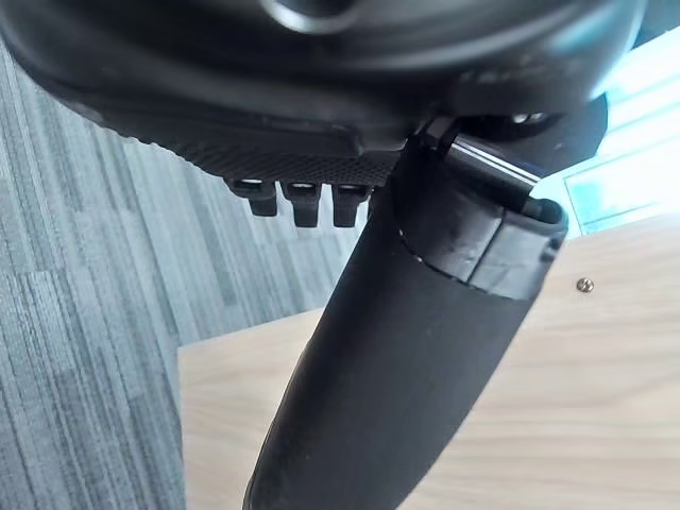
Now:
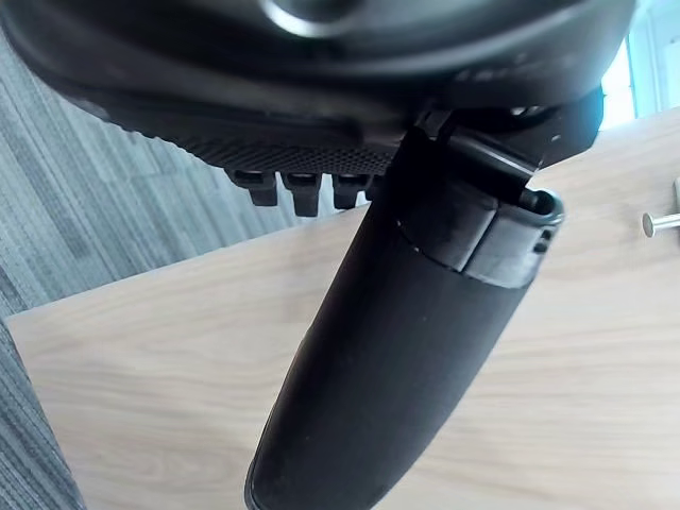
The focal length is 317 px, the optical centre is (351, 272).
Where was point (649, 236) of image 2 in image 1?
out of view
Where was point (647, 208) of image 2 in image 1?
out of view
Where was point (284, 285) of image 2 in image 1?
hidden
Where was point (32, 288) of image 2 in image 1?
[188, 327]
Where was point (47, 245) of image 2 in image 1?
[206, 292]
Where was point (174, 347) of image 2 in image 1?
hidden
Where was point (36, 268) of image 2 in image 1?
[195, 310]
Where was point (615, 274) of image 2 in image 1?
out of view
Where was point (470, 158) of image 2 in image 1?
on the gripper
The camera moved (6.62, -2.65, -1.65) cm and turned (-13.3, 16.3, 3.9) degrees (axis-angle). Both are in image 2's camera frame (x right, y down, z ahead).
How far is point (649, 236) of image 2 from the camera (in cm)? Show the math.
Same point in image 1: out of view, so can't triangulate
Depth ≈ 15.5 cm
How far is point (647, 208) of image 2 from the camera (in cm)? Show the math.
Same point in image 1: out of view, so can't triangulate
Depth ≈ 15.3 cm
